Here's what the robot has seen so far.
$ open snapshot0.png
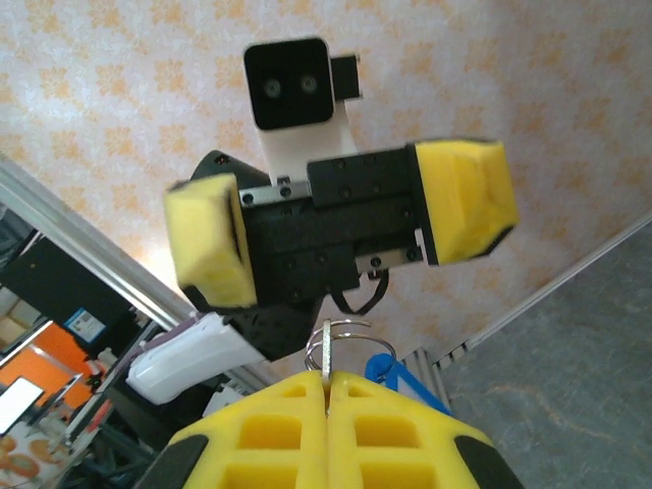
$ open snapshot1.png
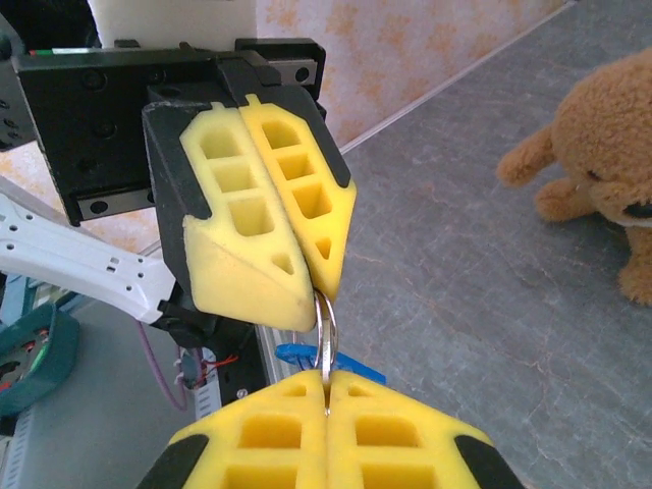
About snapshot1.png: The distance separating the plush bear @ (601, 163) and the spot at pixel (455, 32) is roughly 52 cm.
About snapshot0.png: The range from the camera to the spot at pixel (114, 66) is 60 cm.
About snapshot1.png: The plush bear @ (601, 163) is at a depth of 28 cm.
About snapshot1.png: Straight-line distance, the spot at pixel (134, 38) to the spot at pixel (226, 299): 10 cm.
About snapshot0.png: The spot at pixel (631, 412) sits 43 cm from the camera.
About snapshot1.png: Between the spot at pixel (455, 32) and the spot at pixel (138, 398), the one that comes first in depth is the spot at pixel (138, 398).
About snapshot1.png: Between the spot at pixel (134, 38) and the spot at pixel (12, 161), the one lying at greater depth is the spot at pixel (12, 161).
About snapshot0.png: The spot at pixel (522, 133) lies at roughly 62 cm from the camera.
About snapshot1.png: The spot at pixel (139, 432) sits 55 cm from the camera.
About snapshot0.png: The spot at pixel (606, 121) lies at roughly 61 cm from the camera.
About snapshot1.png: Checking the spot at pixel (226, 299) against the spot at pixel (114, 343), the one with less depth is the spot at pixel (226, 299).
